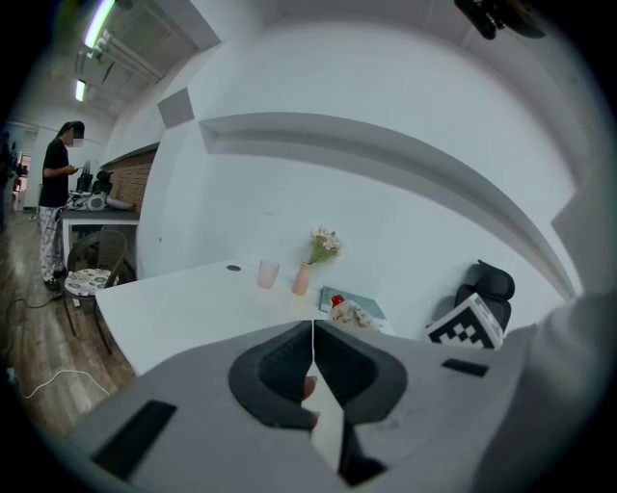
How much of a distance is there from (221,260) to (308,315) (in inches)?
23.85

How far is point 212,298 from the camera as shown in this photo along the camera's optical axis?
0.363 meters

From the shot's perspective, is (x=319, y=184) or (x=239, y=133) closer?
(x=319, y=184)

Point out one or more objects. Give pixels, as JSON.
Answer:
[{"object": "person", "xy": [56, 206]}]

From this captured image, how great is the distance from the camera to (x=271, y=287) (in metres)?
0.550

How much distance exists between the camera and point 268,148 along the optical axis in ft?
2.180

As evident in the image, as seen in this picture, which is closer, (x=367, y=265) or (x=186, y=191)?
(x=367, y=265)

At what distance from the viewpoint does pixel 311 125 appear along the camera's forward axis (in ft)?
1.767

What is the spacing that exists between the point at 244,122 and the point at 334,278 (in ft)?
3.013

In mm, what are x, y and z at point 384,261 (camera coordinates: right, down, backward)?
(333, 68, -600)

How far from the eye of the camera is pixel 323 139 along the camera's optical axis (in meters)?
0.610

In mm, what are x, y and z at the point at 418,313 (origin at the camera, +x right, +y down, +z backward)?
(543, 334, -581)

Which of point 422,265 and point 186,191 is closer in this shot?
point 422,265

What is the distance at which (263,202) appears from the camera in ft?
2.244

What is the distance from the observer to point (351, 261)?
0.626 m

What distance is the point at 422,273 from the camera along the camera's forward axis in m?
0.569

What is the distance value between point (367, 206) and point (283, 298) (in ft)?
1.676

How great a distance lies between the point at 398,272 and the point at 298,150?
0.749 metres
